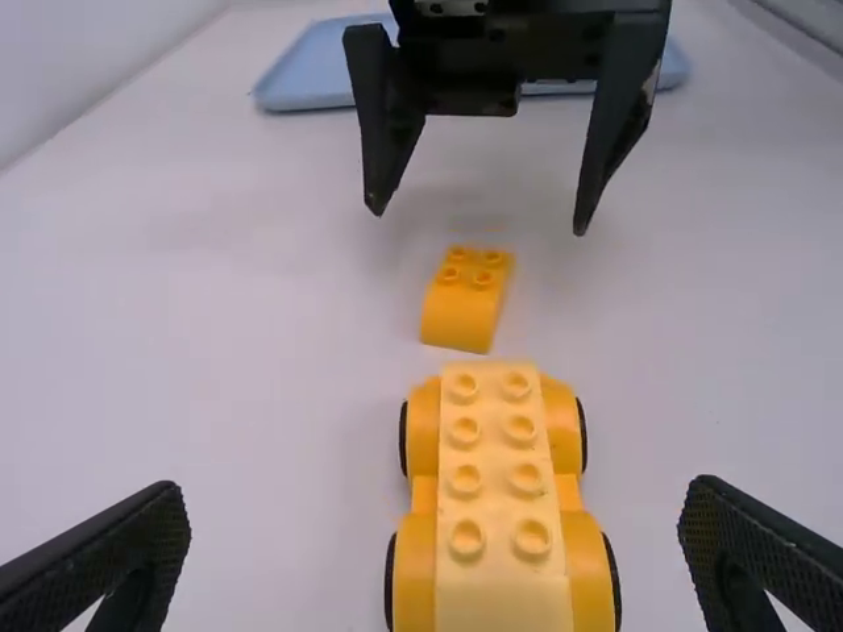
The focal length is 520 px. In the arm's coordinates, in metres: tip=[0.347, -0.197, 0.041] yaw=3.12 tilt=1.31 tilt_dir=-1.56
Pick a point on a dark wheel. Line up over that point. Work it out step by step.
Dark wheel: pixel (390, 549)
Spot straight below the gripper: (459, 589)
Error right in the picture ≈ -0.020 m
Error up in the picture ≈ 0.018 m
Picture right, in the arm's axes = (cos(yaw), sin(yaw)) = (cos(3.12), sin(3.12)) = (-1.000, 0.022)
Picture up, in the arm's axes = (-sin(yaw), cos(yaw)) = (-0.022, -1.000)
Move = error right · picture right + error up · picture up = -0.020 · (-1.000, 0.022) + 0.018 · (-0.022, -1.000) = (0.020, -0.018) m
Target = tip + move = (0.347, -0.197) + (0.020, -0.018) = (0.367, -0.215) m
Length of the move = √(0.020² + (-0.018)²) = 0.027 m
Lined up before moving (within 0.02 m)? 0.027 ≥ 0.02, so no
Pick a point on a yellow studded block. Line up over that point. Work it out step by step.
Yellow studded block: pixel (466, 292)
Spot straight below the gripper: (459, 589)
Error right in the picture ≈ 0.007 m
Error up in the picture ≈ 0.128 m
Picture right, in the arm's axes = (cos(yaw), sin(yaw)) = (cos(3.12), sin(3.12)) = (-1.000, 0.022)
Picture up, in the arm's axes = (-sin(yaw), cos(yaw)) = (-0.022, -1.000)
Move = error right · picture right + error up · picture up = 0.007 · (-1.000, 0.022) + 0.128 · (-0.022, -1.000) = (-0.010, -0.128) m
Target = tip + move = (0.347, -0.197) + (-0.010, -0.128) = (0.337, -0.325) m
Length of the move = √((-0.010)² + (-0.128)²) = 0.128 m
Lined up before moving (within 0.02 m)? 0.128 ≥ 0.02, so no
